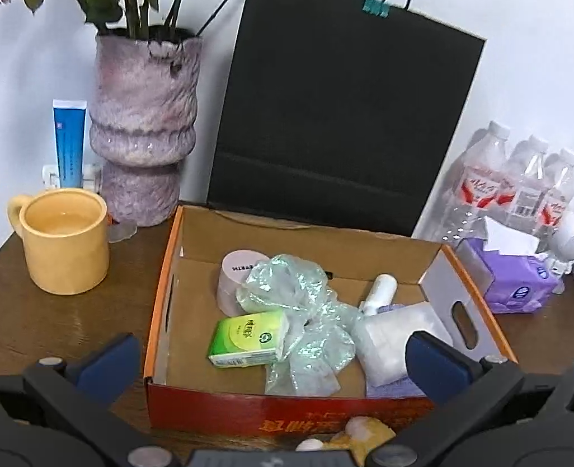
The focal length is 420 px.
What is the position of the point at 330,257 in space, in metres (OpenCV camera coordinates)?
(0.052, 0.029, 0.504)

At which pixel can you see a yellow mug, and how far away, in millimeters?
[65, 241], 359 millimeters

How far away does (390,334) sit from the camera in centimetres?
38.5

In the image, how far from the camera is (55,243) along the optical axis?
0.356 m

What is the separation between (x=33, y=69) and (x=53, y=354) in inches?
16.87

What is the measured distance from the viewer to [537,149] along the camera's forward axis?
1.756 ft

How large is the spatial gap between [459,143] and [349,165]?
224mm

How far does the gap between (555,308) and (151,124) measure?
0.658m

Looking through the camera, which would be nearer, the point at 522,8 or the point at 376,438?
the point at 376,438

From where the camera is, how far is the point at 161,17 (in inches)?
18.73

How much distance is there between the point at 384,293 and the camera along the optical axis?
0.472 metres

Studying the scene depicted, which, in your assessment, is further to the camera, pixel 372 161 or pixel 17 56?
pixel 17 56

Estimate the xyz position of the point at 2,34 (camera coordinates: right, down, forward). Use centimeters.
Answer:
(-42.7, -30.1, 47.0)

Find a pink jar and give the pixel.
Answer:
(235,274)

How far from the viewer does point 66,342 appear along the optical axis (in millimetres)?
347

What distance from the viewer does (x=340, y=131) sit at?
1.449 ft

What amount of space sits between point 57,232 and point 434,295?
46.3cm

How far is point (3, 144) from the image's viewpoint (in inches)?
22.37

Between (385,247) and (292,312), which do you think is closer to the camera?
(292,312)
